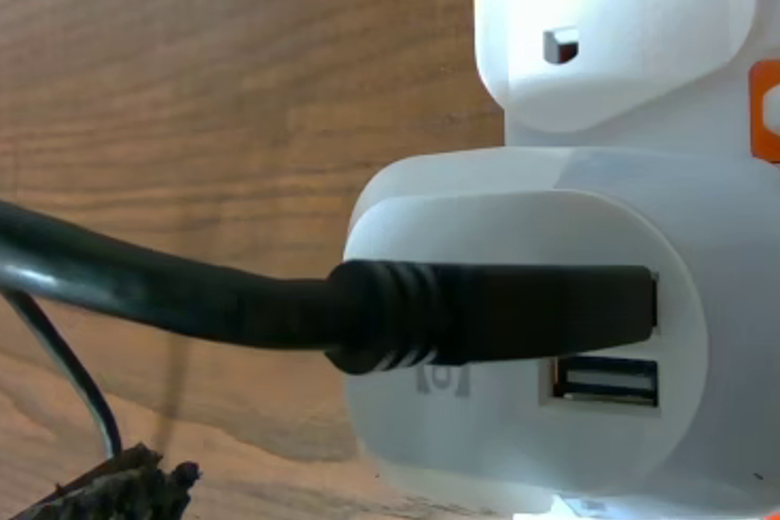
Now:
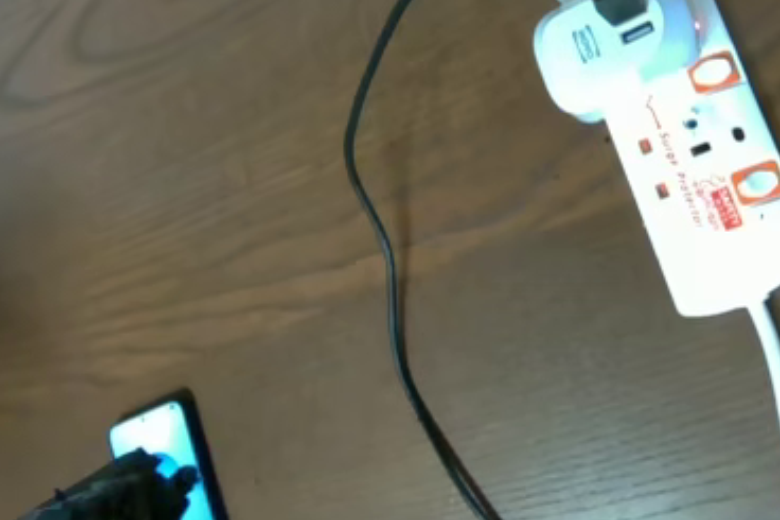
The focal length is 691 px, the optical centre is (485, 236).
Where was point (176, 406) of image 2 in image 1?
out of view
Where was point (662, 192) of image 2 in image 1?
out of view
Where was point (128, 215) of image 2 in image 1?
out of view
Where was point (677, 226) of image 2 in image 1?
out of view
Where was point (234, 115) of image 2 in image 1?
[19, 61]
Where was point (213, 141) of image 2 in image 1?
out of view
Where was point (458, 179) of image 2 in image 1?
hidden
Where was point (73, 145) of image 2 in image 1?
out of view
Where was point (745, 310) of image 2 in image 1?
out of view
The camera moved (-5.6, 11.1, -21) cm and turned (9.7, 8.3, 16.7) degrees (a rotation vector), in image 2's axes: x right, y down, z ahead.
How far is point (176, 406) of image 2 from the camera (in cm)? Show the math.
Same point in image 1: out of view, so can't triangulate
Estimated depth ≈ 43.9 cm
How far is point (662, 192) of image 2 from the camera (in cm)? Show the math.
Same point in image 1: out of view, so can't triangulate
Estimated depth ≈ 31.5 cm
